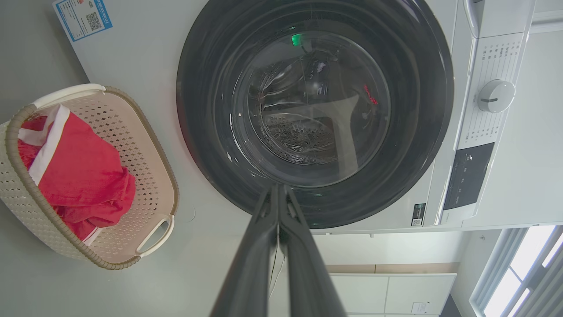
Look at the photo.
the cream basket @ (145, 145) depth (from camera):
17.0 inches
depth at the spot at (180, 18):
13.4 inches
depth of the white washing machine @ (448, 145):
14.5 inches
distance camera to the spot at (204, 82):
14.2 inches
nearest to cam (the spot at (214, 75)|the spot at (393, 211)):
the spot at (214, 75)
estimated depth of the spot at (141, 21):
13.6 inches
